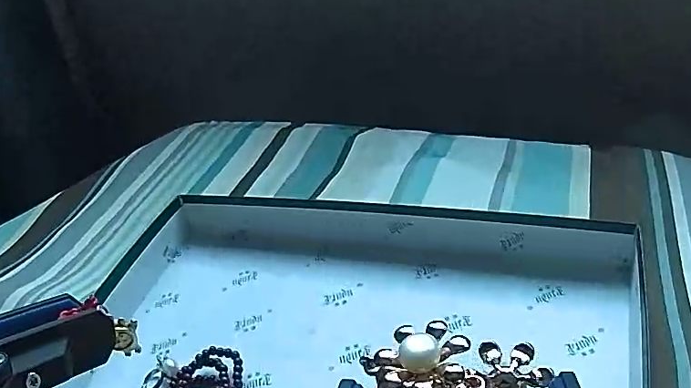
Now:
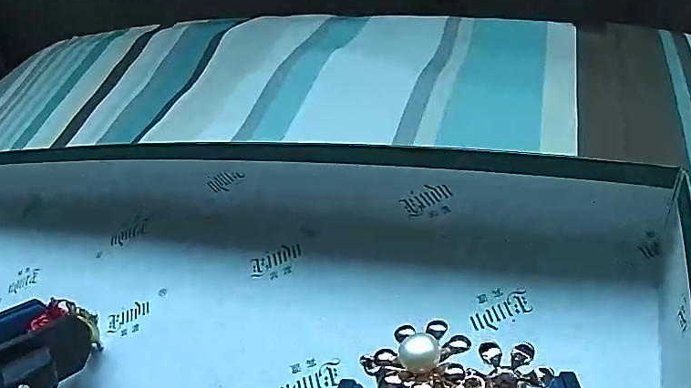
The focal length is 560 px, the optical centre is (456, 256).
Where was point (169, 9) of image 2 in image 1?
[277, 106]
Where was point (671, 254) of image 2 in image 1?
[634, 272]
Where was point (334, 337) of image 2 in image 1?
[464, 305]
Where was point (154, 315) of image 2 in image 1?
[354, 296]
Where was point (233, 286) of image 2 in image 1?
[403, 282]
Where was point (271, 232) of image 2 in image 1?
[422, 256]
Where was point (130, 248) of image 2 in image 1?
[328, 262]
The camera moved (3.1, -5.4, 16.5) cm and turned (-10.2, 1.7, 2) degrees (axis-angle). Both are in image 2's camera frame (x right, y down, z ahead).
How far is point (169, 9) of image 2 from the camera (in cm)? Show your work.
Match in image 1: (277, 106)
Lens distortion: too large to triangulate
Depth by eye ≈ 56.9 cm
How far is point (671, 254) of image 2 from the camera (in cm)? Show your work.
Match in image 1: (634, 272)
Lens distortion: too large to triangulate
Depth by eye ≈ 15.3 cm
